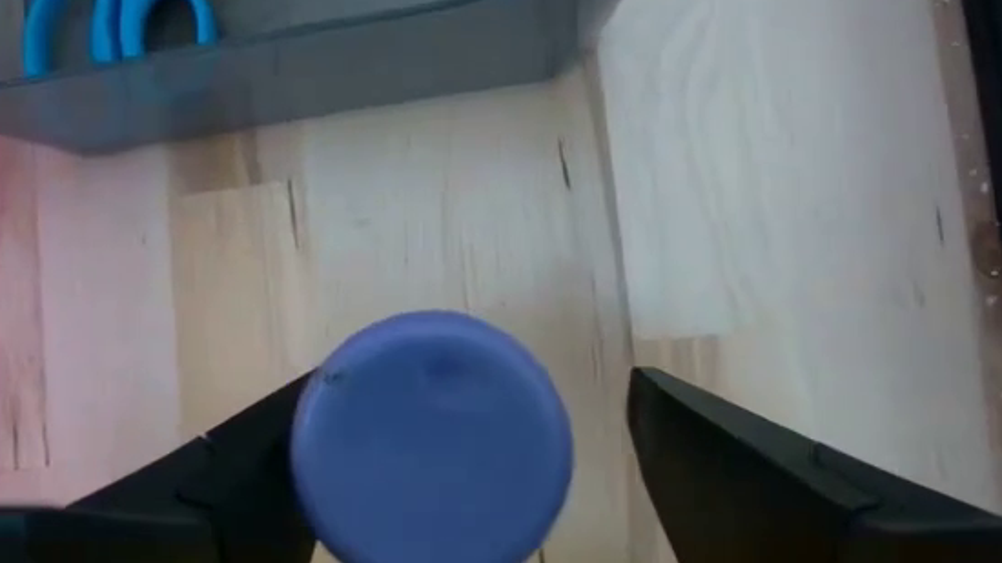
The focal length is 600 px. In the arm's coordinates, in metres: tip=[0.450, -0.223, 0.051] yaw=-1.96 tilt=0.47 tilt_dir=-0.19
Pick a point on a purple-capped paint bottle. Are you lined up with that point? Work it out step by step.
Purple-capped paint bottle: at (432, 454)
Going straight down, the gripper lands at: (489, 390)
Error right in the picture ≈ -0.007 m
Error up in the picture ≈ -0.005 m
Picture right, in the arm's axes = (cos(yaw), sin(yaw)) = (cos(-1.96), sin(-1.96)) = (-0.379, -0.925)
Picture up, in the arm's axes = (-sin(yaw), cos(yaw)) = (0.925, -0.379)
Move = error right × picture right + error up × picture up = -0.007 × (-0.379, -0.925) + (-0.005) × (0.925, -0.379) = (-0.002, 0.008) m
Goal = tip + move = (0.450, -0.223) + (-0.002, 0.008) = (0.448, -0.215) m
Length of the move = √((-0.002)² + 0.008²) = 0.008 m
Lined up (within 0.02 m)? 0.008 < 0.02, so yes
